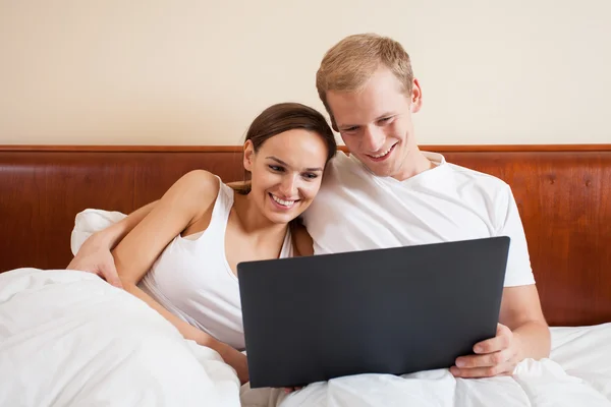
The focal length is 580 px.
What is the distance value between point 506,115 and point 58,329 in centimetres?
155

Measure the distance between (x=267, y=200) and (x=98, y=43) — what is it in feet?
3.21

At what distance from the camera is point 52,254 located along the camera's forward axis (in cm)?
184

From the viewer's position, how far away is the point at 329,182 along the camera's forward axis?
5.04 ft

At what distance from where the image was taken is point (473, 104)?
1.95 meters

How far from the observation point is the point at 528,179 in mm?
1808

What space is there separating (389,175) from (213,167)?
2.05 feet

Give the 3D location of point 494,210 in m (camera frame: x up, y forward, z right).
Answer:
(-0.02, 1.46, 0.48)

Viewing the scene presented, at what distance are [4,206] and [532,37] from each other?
5.93 feet

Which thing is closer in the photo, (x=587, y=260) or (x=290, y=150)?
(x=290, y=150)

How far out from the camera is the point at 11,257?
6.04 ft

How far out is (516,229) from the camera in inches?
57.8

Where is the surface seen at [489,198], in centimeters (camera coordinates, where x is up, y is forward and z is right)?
(1, 147, 47)

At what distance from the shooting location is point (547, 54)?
6.36ft

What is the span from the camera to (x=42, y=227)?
6.02ft

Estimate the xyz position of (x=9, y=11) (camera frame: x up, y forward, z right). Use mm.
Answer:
(653, 1964, -1006)

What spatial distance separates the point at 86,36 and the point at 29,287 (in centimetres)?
108

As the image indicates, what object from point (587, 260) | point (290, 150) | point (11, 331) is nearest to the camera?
point (11, 331)

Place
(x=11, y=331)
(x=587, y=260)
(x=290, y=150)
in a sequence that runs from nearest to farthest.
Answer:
1. (x=11, y=331)
2. (x=290, y=150)
3. (x=587, y=260)

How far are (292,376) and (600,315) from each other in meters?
1.20

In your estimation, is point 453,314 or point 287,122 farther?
point 287,122

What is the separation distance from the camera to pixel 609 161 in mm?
1812

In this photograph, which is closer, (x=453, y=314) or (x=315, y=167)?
(x=453, y=314)
